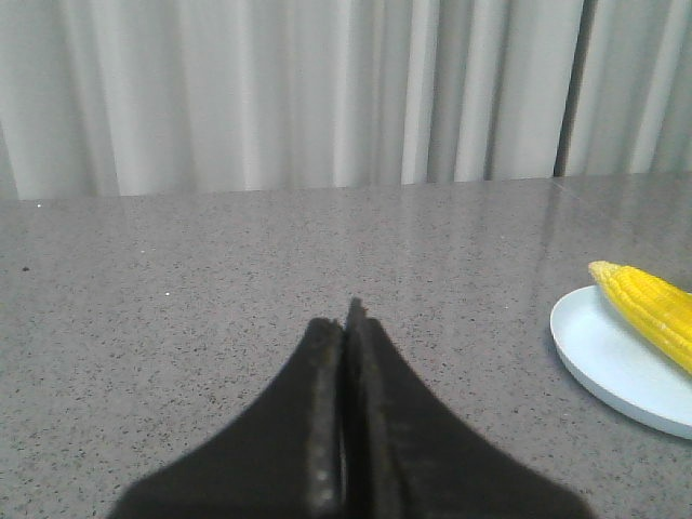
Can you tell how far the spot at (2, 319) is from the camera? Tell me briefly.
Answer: The camera is separated from the spot at (2, 319) by 0.473 meters.
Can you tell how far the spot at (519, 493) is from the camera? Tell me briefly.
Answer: The camera is separated from the spot at (519, 493) by 0.060 meters.
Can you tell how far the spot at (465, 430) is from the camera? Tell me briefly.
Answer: The camera is separated from the spot at (465, 430) by 0.075 meters.
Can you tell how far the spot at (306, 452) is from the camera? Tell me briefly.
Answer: The camera is separated from the spot at (306, 452) by 0.069 meters.
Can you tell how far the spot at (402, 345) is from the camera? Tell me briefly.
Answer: The camera is separated from the spot at (402, 345) by 0.439 meters.
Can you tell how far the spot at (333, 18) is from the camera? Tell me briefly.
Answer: The camera is separated from the spot at (333, 18) by 0.700 meters.
